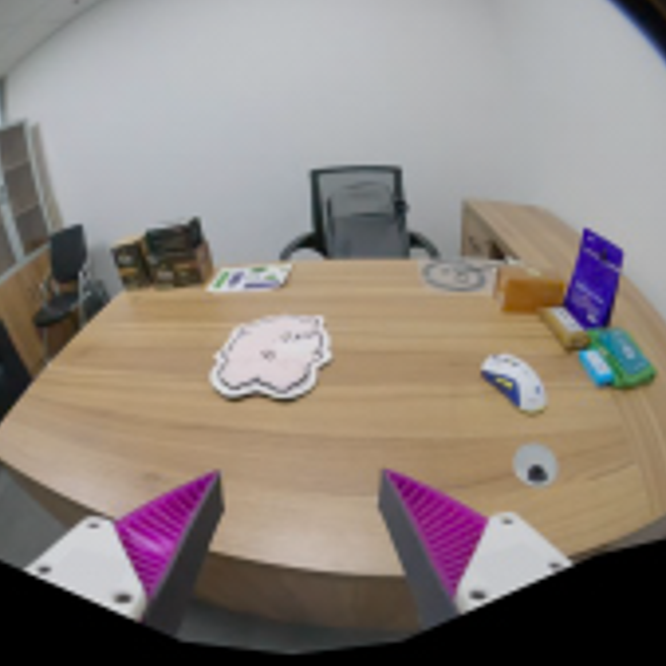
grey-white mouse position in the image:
(514, 380)
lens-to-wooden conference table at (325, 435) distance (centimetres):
42.7
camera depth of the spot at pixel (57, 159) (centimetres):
166.5
